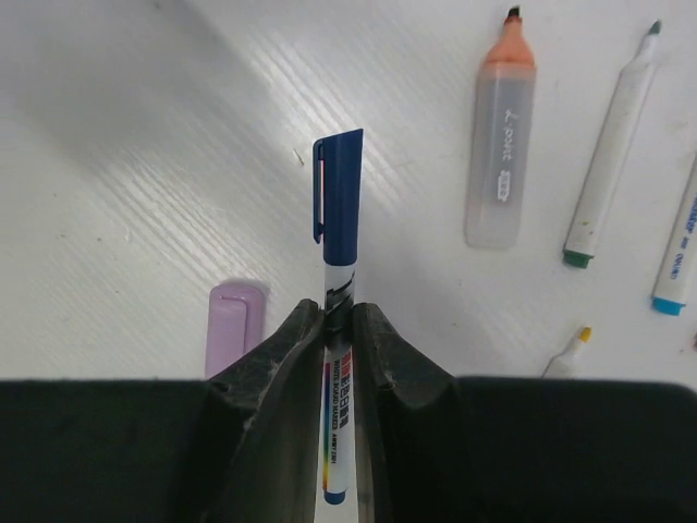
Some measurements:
At what distance from the camera does the surface at x=122, y=350 appear? Give it in metres. -> 0.207 m
Checking: how far is the surface at x=63, y=184 from my camera right now? Give it in metres. -> 0.195 m
What's the distance between the surface at x=83, y=28 and the surface at x=381, y=116? Give it in metres. -> 0.137 m
